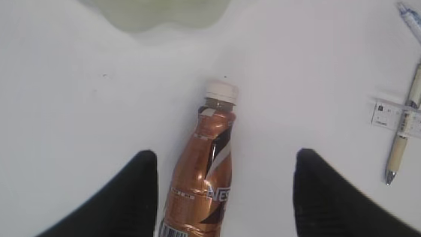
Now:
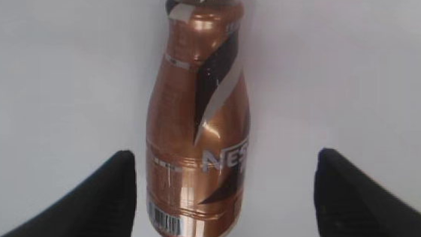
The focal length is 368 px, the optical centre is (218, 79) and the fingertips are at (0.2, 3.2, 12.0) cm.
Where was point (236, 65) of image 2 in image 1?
[228, 145]
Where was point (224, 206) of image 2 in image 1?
[212, 230]
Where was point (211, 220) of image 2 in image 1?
out of view
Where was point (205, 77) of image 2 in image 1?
[214, 145]
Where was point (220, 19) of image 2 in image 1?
[226, 117]
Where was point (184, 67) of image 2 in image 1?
[205, 139]
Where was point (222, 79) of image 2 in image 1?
[221, 149]
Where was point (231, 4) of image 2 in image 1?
[231, 112]
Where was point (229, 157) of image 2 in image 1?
[220, 194]
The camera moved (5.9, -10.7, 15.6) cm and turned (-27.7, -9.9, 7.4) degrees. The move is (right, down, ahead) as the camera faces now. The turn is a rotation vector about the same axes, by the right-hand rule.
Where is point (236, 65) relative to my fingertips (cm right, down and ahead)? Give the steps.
Match in image 1: (228, 145)
Lens distortion: small
With the camera's turn undone = (228, 145) rotated by (27.7, 9.9, -7.4) degrees = (292, -44)
Shift in y = -44 - 65 = -109 px
Pixels from centre = -44 - 79 = -123 px
Depth = (focal length * move down - pixels from centre * move ahead) / shift = (368 * (-10.7) - (-123) * 15.6) / (-109) = (-3937.6 - (-1918.8)) / (-109) = -2018.8 / (-109) = 18.5 cm
Right of the camera = (x - centre x) * depth / focal length = (236 - 218) * 18.5 / 368 = 0.9 cm
Down from the camera = (y - centre y) * depth / focal length = (65 - 79) * 18.5 / 368 = -0.7 cm
Offset = (right, down, depth) - fingertips = (0.9, -0.7, 18.5) - (0.2, 3.2, 12.0) = (0.7, -3.9, 6.5) cm
If I closed now, would that point be between the fingertips? no
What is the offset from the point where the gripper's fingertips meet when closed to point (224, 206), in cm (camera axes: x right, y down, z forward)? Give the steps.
Match in image 1: (212, 230)
Lens distortion: small
With the camera's turn undone = (212, 230) rotated by (27.7, 9.9, -7.4) degrees = (283, 41)
Shift in y = 41 - 206 = -165 px
Pixels from centre = 41 - 79 = -38 px
Depth = (focal length * move down - pixels from centre * move ahead) / shift = (368 * (-10.7) - (-38) * 15.6) / (-165) = (-3937.6 - (-592.8)) / (-165) = -3344.8 / (-165) = 20.3 cm
Right of the camera = (x - centre x) * depth / focal length = (224 - 218) * 20.3 / 368 = 0.3 cm
Down from the camera = (y - centre y) * depth / focal length = (206 - 79) * 20.3 / 368 = 7.0 cm
Offset = (right, down, depth) - fingertips = (0.3, 7.0, 20.3) - (0.2, 3.2, 12.0) = (0.1, 3.8, 8.3) cm
If I closed now, would that point be between the fingertips? no
